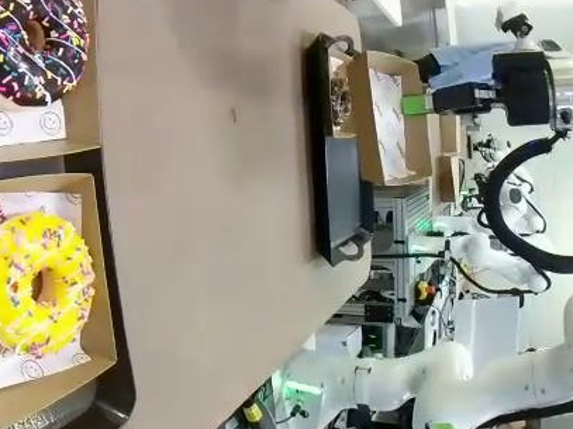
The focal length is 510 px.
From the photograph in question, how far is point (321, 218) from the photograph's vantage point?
81.7 centimetres

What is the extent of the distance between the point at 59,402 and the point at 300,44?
62.8 cm

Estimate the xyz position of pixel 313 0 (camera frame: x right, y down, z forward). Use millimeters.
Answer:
(43, -369, 824)

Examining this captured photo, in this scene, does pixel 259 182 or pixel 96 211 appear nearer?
pixel 96 211

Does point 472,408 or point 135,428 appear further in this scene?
point 472,408

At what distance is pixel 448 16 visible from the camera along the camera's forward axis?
12.244ft

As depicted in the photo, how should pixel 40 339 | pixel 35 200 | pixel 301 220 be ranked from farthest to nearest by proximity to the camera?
pixel 301 220 → pixel 35 200 → pixel 40 339

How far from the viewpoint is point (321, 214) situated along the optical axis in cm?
81.6

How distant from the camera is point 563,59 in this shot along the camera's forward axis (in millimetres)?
514

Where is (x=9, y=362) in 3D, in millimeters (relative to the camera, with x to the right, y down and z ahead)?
(-185, 93, 293)

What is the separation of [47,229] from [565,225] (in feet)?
14.379

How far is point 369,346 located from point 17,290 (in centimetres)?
304.9

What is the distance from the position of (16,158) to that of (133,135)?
15.6cm

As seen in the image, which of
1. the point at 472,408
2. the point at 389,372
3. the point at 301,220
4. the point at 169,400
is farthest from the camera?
the point at 389,372

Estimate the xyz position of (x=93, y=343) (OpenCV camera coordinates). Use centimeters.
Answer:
(-14.5, 9.4, 35.3)

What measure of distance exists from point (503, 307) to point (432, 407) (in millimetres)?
1894

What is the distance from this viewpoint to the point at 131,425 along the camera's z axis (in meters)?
0.418

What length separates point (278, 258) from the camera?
27.49 inches

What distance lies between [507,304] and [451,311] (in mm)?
390

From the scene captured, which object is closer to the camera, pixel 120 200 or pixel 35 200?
pixel 35 200

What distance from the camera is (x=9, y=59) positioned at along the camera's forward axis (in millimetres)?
265

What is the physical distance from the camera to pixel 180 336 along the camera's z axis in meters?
0.495

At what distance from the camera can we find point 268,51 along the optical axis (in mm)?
675
